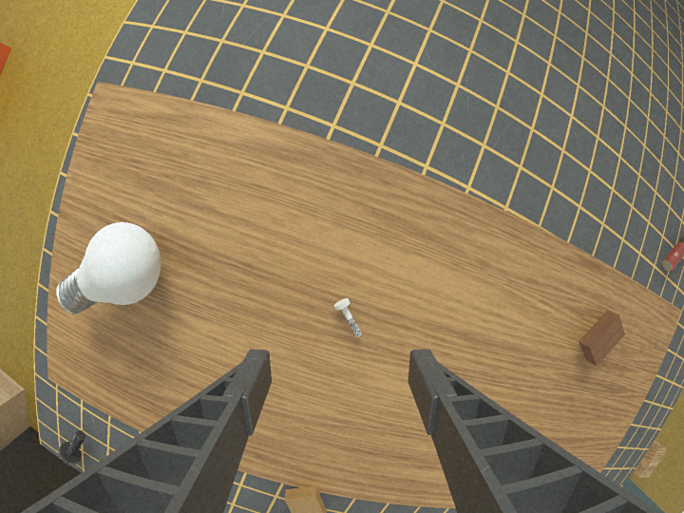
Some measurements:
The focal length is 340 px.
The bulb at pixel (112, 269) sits 149 millimeters from the camera.
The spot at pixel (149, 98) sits 182 millimeters from the camera.
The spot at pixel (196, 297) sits 201 millimeters from the camera.
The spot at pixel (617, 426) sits 241 millimeters from the camera.
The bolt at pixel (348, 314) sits 200 millimeters from the camera.
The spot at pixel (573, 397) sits 228 millimeters from the camera.
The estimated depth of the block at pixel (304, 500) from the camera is 213 millimeters.
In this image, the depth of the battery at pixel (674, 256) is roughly 207 millimeters.
